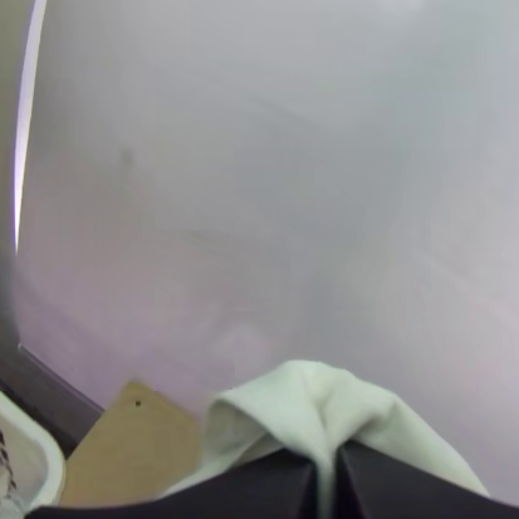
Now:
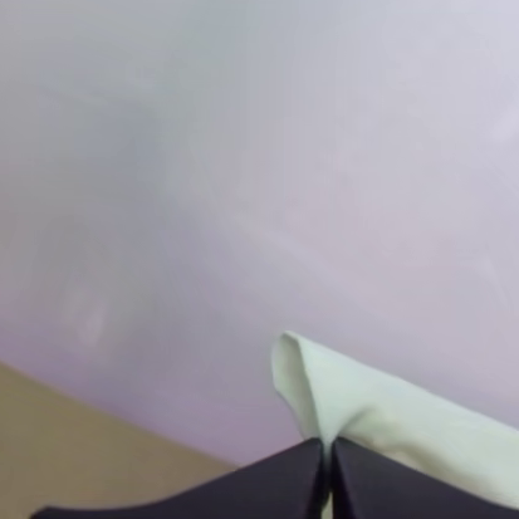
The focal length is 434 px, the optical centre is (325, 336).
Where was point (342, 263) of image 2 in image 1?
out of view
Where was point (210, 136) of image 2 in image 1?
[437, 189]
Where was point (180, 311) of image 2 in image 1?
[376, 365]
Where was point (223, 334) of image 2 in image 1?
[417, 393]
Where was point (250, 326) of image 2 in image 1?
[448, 388]
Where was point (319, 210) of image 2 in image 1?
out of view
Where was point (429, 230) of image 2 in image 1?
out of view
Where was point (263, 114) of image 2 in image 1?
[495, 173]
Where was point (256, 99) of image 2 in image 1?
[490, 156]
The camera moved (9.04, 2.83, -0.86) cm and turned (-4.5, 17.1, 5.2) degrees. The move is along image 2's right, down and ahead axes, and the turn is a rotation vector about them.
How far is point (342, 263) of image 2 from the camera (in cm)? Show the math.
Same point in image 1: out of view, so can't triangulate
Estimated depth: about 48.4 cm
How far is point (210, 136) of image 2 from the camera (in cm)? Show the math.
Same point in image 1: (437, 189)
Lens distortion: too large to triangulate
Estimated depth: about 38.7 cm
